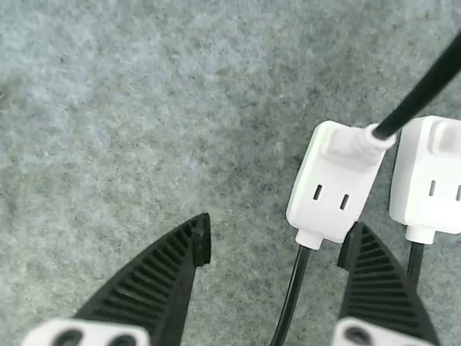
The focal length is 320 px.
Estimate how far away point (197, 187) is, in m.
0.161
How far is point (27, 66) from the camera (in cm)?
15.9
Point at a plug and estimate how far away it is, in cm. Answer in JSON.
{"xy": [354, 144], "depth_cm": 11.8}
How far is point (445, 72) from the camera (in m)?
0.067
